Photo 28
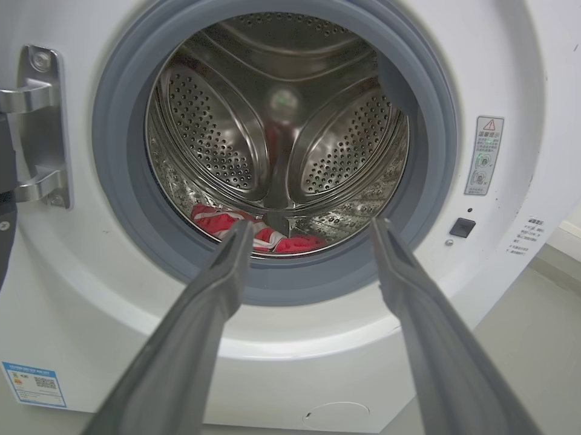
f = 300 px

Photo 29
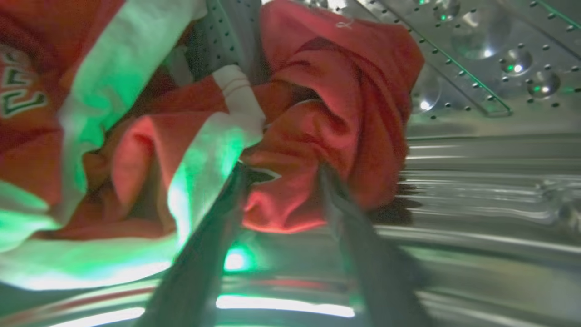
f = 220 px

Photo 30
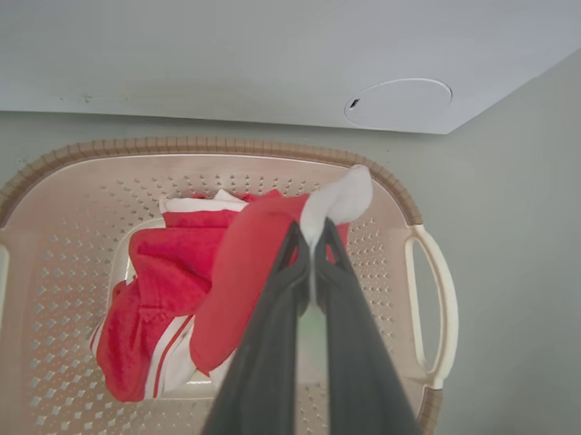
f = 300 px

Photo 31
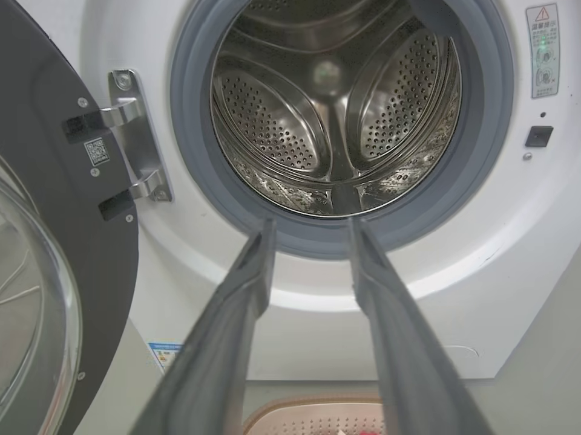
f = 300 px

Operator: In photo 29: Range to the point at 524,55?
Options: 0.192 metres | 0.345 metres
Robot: 0.192 metres
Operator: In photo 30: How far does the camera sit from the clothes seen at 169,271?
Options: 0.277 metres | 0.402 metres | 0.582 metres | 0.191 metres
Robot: 0.277 metres
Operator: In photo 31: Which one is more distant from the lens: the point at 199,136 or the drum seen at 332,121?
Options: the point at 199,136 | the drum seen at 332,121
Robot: the drum seen at 332,121
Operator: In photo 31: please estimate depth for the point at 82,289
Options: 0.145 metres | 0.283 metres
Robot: 0.283 metres
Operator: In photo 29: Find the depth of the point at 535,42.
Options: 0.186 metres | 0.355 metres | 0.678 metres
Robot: 0.186 metres
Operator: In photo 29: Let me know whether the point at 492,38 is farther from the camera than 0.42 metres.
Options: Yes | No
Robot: No
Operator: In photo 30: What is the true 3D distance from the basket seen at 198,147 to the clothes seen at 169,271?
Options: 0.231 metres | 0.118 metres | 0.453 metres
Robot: 0.118 metres
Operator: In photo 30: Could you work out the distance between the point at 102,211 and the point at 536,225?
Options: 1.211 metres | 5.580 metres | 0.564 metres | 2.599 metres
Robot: 0.564 metres
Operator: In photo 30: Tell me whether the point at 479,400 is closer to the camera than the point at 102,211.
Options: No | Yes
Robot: No
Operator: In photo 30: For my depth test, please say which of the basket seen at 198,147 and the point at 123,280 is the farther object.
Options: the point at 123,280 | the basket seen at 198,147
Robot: the point at 123,280
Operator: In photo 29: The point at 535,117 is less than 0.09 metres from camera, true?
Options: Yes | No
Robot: No
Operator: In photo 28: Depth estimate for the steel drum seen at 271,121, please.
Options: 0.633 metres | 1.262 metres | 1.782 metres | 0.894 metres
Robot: 0.633 metres
